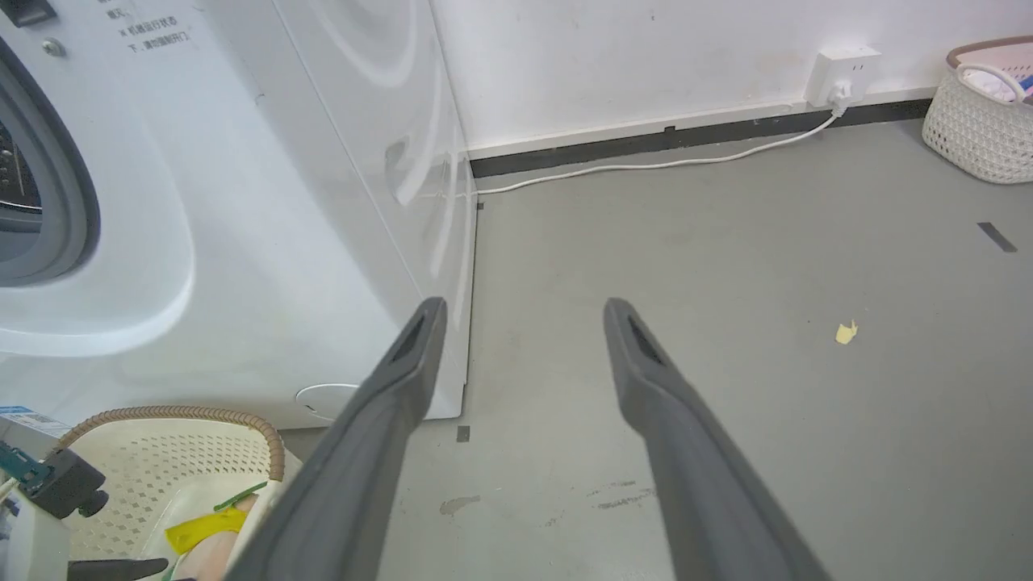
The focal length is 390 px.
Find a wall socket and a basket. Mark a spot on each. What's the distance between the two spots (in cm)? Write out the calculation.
Wall socket: pixel (848, 65), depth ≈ 65.5 cm
Basket: pixel (181, 454), depth ≈ 46.9 cm
Gap across the image ≈ 114.7 cm
Depth gap = 65.5 - 46.9 = 18.6 cm
Total distance = sqrt(gap across the image^2 + depth gap^2) = sqrt(114.7^2 + 18.6^2) = 116.2 cm
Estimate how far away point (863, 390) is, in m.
0.45
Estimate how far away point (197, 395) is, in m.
0.42
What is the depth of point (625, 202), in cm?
72.0
